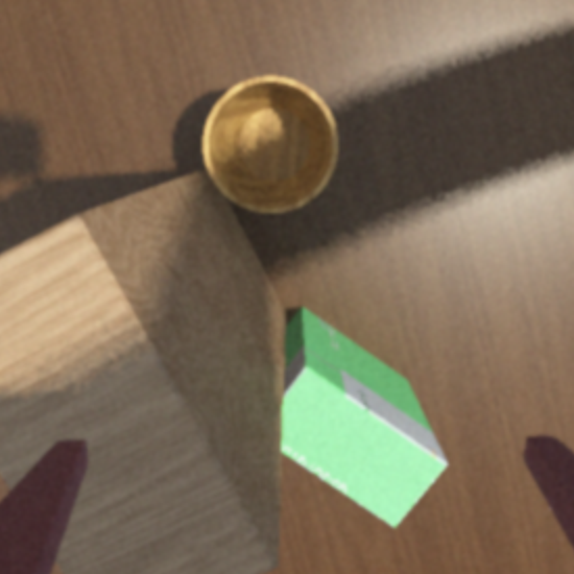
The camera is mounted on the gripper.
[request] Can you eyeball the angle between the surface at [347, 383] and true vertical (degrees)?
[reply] 1°
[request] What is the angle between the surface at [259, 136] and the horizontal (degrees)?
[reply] 0°
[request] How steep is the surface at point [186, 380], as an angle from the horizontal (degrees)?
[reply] 90°
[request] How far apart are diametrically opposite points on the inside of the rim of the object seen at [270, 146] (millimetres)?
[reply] 53 millimetres
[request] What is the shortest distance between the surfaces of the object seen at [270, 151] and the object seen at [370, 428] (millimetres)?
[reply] 59 millimetres
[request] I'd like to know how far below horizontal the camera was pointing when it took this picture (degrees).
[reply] 77°
